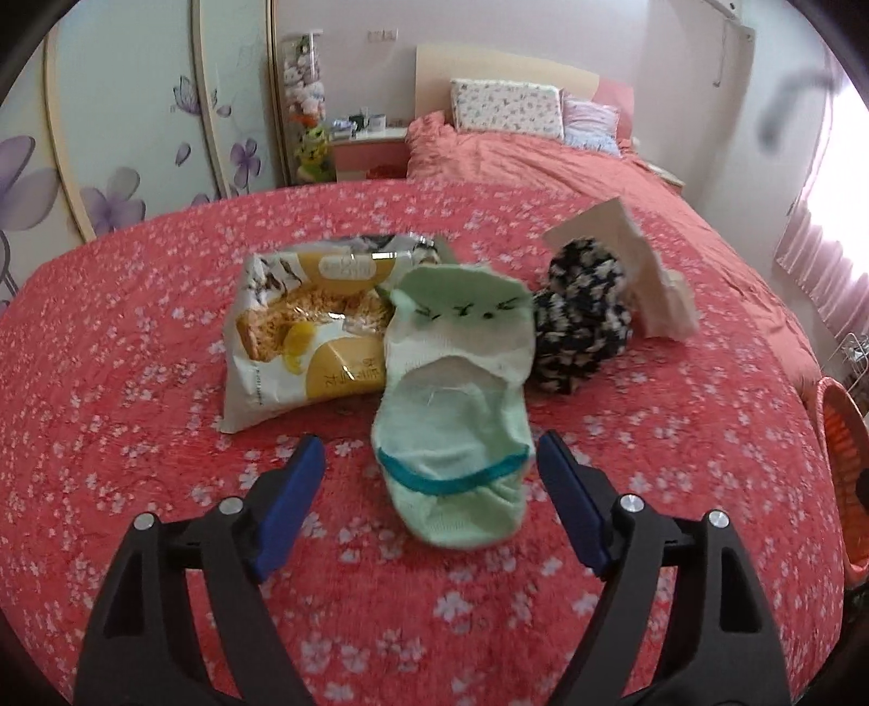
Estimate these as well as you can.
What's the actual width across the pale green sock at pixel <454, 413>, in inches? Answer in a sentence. The pale green sock at pixel <454, 413> is approximately 2.4 in in width.
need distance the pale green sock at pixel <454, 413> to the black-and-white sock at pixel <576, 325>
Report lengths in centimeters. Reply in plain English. Straight-line distance, the pale green sock at pixel <454, 413> to the black-and-white sock at pixel <576, 325>: 6.6 cm.
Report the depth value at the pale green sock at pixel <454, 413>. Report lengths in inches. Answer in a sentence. The distance from the camera to the pale green sock at pixel <454, 413> is 5.5 in.
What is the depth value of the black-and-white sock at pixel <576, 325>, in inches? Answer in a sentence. The camera is separated from the black-and-white sock at pixel <576, 325> by 5.4 in.
